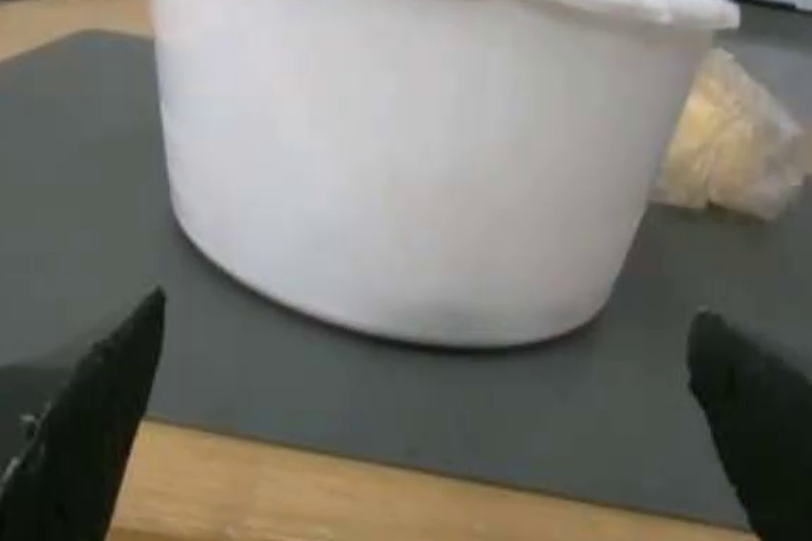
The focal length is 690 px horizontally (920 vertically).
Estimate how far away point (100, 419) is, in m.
0.104
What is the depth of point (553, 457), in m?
0.193
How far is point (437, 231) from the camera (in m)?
0.207
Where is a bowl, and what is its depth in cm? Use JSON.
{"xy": [415, 107], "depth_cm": 18.8}
